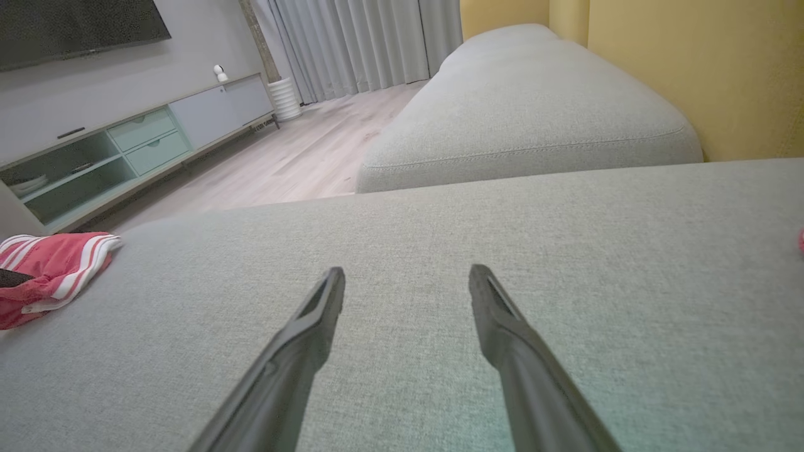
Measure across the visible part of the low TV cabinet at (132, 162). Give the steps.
Real size ≈ 37.8 cm
Endpoints: (114, 122), (144, 186)
Apparent size = √((144 - 114)² + (186 - 122)²) = 71 px
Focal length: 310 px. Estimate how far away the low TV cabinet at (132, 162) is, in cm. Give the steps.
Depth = focal length · real size / apparent size = 310 · 37.8 / 71 = 165.0 cm
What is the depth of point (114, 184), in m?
1.750
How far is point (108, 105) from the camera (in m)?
1.915
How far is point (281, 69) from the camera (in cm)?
344.3
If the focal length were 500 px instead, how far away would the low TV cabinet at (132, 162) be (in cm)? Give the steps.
Depth = focal length · real size / apparent size = 500 · 37.8 / 71 = 266.2 cm
